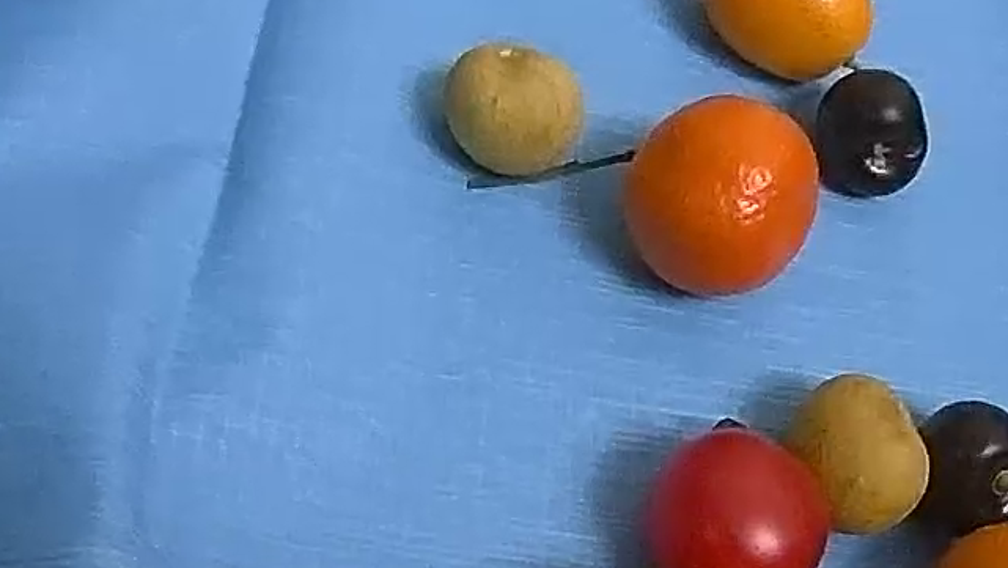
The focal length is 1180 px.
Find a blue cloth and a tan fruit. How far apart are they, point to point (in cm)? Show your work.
Blue cloth: pixel (217, 394), depth ≈ 19.0 cm
Tan fruit: pixel (857, 452), depth ≈ 20.6 cm
Offset across the image ≈ 11.1 cm
Depth offset = 20.6 - 19.0 = 1.6 cm
Distance = √(offset across the image² + depth offset²) = √(11.1² + 1.6²) = 11.2 cm
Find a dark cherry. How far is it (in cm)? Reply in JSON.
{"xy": [975, 464], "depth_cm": 21.5}
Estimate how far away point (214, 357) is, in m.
0.19
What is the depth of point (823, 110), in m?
0.25
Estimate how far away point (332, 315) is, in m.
0.20
